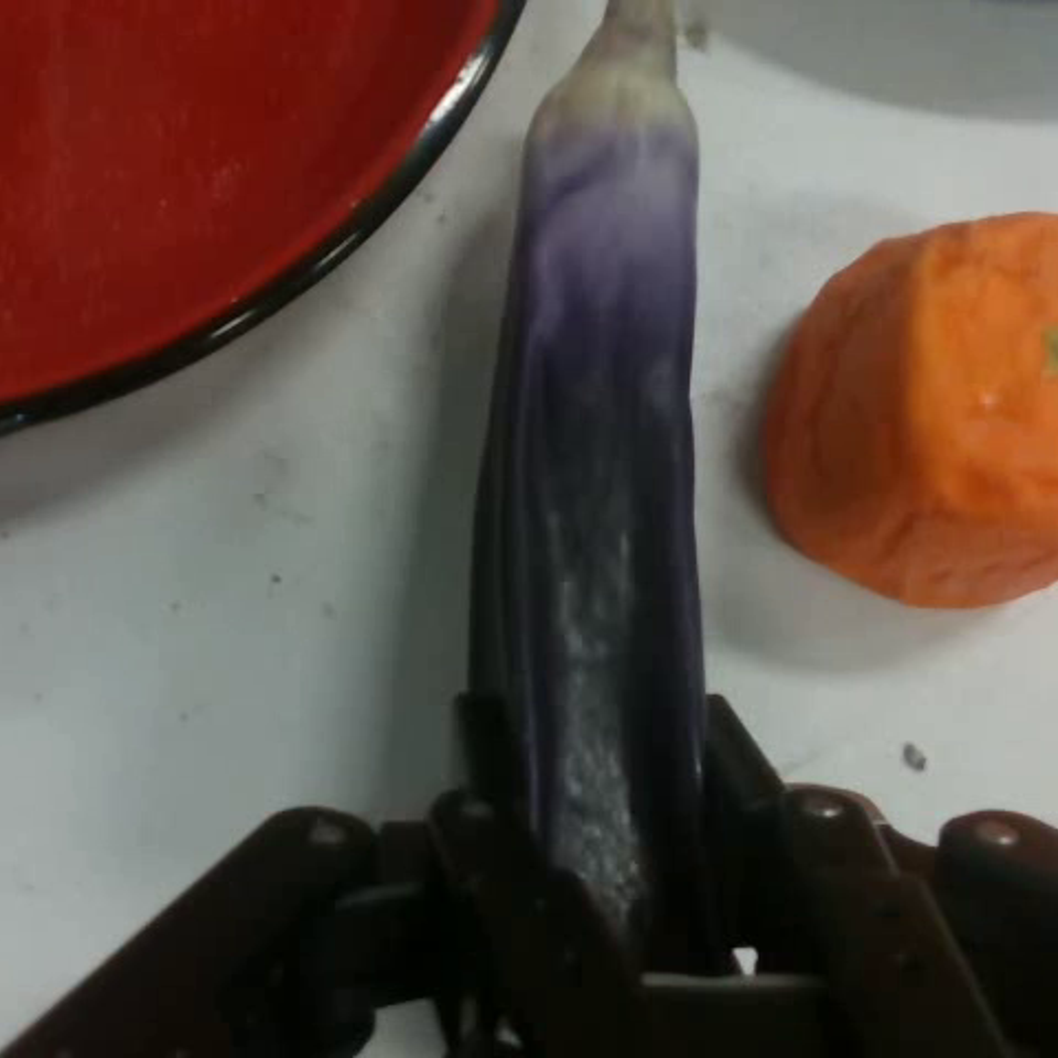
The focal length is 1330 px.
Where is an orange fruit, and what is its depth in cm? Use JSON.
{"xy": [933, 406], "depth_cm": 19.0}
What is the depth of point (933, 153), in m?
0.257
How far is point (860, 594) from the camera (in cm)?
23.9
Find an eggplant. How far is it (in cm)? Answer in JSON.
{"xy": [602, 488], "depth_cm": 17.3}
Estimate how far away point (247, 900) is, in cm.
12.0
